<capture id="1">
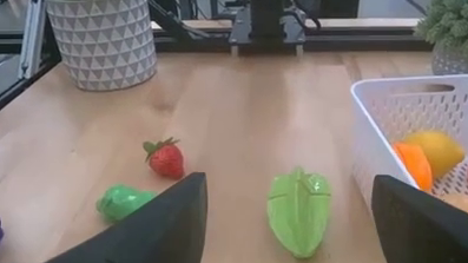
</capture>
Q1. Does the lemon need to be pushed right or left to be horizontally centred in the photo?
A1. left

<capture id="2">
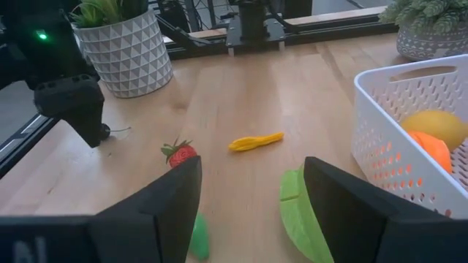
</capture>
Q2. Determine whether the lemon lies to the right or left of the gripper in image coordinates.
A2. right

